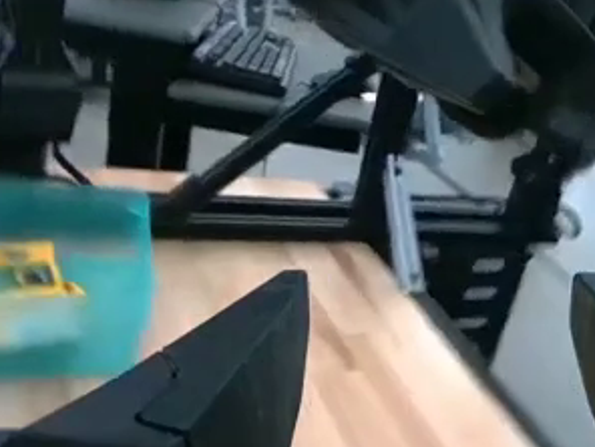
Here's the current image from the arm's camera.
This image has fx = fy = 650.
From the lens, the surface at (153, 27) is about 942 mm away.
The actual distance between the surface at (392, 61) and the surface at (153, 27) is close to 827 mm.
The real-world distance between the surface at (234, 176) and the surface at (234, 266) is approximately 89 mm.
